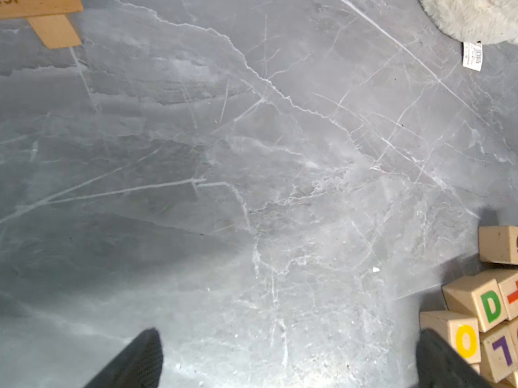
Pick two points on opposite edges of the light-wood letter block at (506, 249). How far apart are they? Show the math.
Real span ≈ 3.0 cm
Endpoints: (506, 226), (506, 263)
Apparent span = 263 - 226 = 37 px
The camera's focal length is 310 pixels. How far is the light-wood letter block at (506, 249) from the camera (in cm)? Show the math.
Distance from the camera = focal length * real span / apparent span = 310 * 3.0 / 37 = 25.1 cm
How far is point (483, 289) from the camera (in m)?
0.23
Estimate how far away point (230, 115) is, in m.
0.22
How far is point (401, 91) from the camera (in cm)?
28.4
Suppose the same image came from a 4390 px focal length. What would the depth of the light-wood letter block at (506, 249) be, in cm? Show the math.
Distance from the camera = focal length * real span / apparent span = 4390 * 3.0 / 37 = 355.9 cm
